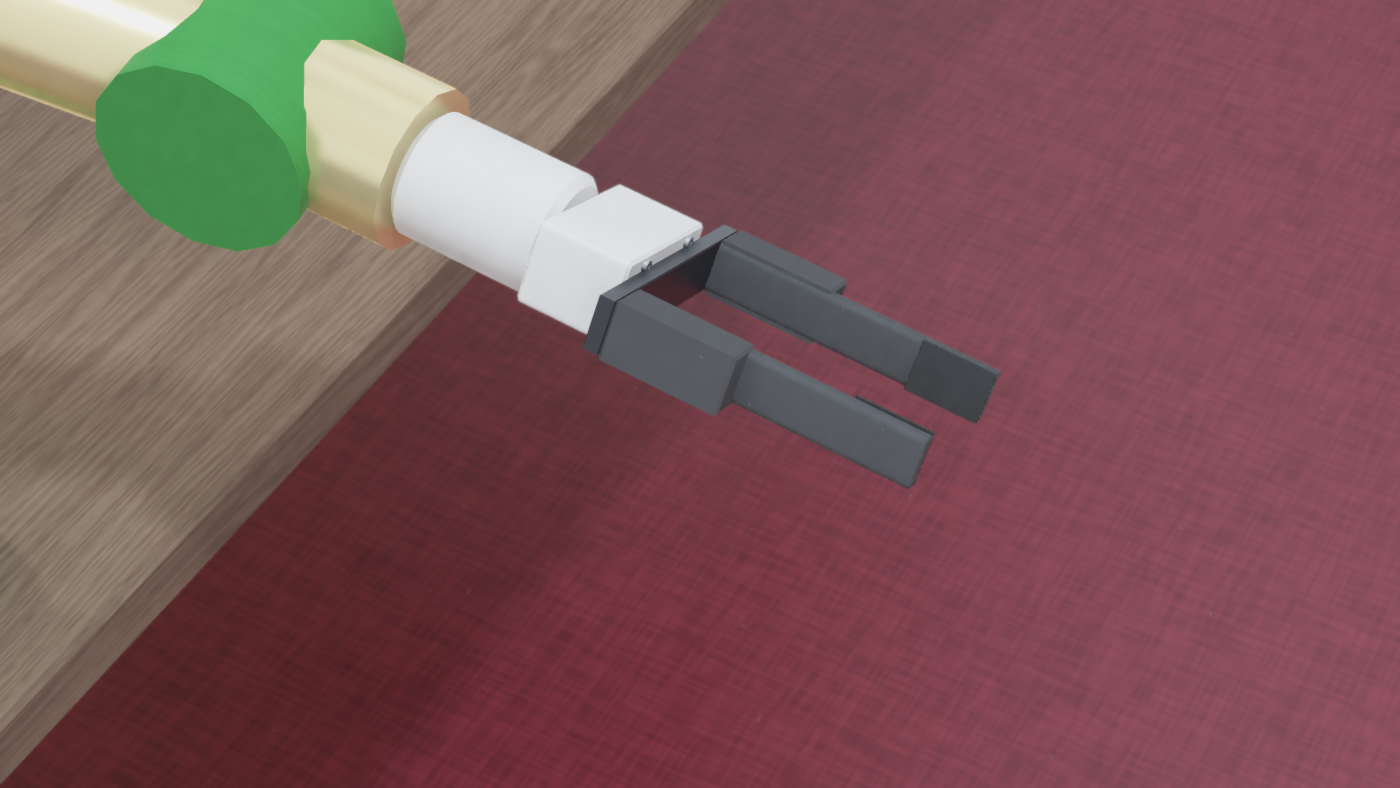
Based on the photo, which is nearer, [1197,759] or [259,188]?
[259,188]

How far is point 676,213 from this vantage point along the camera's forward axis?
0.826 metres

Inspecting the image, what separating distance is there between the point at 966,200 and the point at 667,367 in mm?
1549

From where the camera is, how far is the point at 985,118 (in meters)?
2.359

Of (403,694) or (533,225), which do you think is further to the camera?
(403,694)

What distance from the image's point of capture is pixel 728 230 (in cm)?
84.2

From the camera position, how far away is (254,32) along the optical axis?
80.9cm

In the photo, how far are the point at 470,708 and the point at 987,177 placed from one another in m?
0.767

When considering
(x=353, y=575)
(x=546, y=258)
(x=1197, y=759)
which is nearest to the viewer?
(x=546, y=258)

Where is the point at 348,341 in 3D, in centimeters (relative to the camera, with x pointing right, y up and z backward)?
(-16.8, 2.5, -116.3)

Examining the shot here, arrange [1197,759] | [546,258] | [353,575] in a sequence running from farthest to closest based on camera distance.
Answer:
[353,575], [1197,759], [546,258]

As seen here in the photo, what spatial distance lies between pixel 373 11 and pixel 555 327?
131.2 cm

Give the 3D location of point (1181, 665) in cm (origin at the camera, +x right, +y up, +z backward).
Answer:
(37.1, -20.9, -188.0)

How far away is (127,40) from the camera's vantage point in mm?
810

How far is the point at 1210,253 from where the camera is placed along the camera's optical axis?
221.7 centimetres

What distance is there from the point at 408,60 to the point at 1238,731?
0.878 metres

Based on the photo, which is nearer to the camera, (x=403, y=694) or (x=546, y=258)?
(x=546, y=258)

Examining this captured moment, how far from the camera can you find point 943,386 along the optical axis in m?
0.811

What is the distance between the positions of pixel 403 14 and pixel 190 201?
0.535 metres

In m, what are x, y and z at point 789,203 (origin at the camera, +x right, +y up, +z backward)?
(0.083, 0.177, -2.272)

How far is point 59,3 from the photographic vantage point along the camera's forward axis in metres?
0.805

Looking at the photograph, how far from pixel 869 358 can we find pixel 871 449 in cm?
7.8

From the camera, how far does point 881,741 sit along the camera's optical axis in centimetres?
183.1
